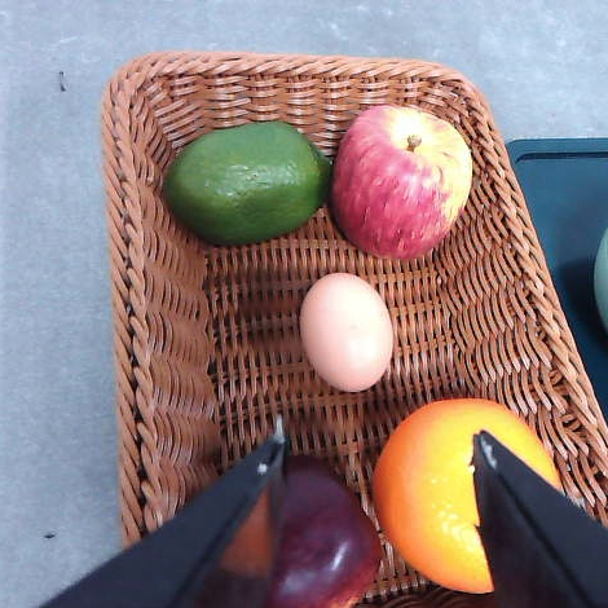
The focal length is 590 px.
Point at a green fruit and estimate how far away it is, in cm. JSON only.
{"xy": [247, 183], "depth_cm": 27.3}
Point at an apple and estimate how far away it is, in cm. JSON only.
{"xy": [401, 180], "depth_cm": 27.4}
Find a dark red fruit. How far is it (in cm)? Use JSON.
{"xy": [324, 550], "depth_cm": 20.7}
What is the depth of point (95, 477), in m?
0.263
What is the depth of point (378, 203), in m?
0.280
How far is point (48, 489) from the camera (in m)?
0.257
